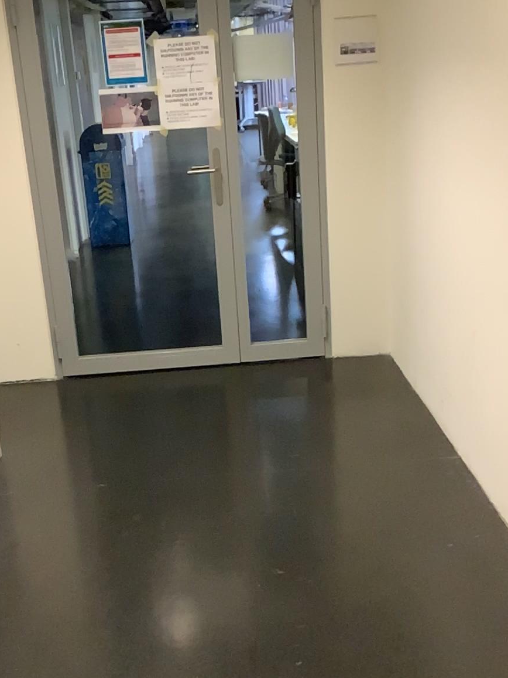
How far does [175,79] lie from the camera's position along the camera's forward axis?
462cm

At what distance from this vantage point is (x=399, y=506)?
335 centimetres

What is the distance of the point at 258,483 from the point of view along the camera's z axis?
3.62 metres

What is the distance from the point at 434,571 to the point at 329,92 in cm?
259

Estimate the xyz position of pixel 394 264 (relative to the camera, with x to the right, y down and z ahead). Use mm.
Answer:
(731, -386, 4854)

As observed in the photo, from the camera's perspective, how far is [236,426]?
4178 millimetres

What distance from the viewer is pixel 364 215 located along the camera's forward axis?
4.86m

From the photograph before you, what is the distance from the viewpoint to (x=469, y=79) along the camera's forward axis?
3235 mm

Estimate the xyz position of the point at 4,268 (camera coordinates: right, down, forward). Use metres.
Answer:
(-1.29, -0.36, 4.83)

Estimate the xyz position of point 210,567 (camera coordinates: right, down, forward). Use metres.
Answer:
(-0.14, 0.75, 3.03)

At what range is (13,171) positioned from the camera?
4.67 m

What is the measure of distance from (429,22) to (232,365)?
206 centimetres

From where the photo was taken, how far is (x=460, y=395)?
3602 mm

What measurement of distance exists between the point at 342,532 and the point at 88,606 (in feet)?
2.97

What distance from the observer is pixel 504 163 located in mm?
2937
